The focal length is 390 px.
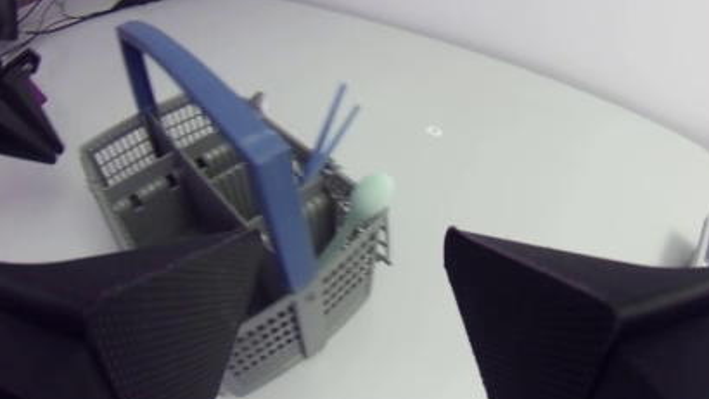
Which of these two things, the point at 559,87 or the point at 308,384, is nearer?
the point at 308,384

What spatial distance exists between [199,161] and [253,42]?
0.428m

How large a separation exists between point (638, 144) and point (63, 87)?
3.219 ft

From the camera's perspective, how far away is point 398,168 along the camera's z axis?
1.460 ft

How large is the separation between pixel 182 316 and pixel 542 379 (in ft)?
0.238

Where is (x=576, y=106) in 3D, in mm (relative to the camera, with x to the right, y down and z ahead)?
(356, -137, 543)

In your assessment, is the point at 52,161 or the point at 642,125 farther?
the point at 642,125

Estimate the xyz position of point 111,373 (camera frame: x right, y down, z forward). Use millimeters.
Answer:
(-38, 30, 50)

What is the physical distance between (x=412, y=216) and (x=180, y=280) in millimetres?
340

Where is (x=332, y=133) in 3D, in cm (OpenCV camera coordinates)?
(-2.7, -8.2, 48.6)

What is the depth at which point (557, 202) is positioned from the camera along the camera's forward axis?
410 mm

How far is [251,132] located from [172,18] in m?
0.787

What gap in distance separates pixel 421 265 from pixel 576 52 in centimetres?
48.4

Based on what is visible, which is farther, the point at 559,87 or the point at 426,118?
the point at 559,87

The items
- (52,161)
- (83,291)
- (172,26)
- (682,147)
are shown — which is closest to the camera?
(83,291)

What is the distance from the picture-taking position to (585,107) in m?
0.541

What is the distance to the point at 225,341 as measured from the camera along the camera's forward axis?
0.094m

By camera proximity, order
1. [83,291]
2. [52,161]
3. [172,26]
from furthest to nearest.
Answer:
[172,26], [52,161], [83,291]

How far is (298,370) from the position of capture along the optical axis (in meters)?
0.288

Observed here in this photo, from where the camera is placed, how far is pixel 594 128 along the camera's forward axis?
50.5 centimetres

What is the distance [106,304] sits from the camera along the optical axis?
4.9 cm

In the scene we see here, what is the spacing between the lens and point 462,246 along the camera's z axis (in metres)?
0.097

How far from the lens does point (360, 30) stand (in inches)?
27.37
